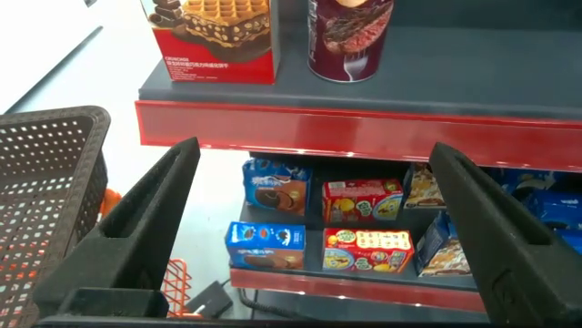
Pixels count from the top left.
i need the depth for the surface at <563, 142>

0.23 m, roughly.

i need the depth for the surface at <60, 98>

1.69 m, roughly.

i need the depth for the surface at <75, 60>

1.92 m, roughly.

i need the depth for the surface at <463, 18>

0.33 m, roughly.

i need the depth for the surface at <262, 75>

0.25 m, roughly.

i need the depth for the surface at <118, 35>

2.09 m, roughly.

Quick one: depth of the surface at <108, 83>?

Roughly 1.78 m.

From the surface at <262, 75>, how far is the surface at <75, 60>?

About 2.25 m, straight-line.

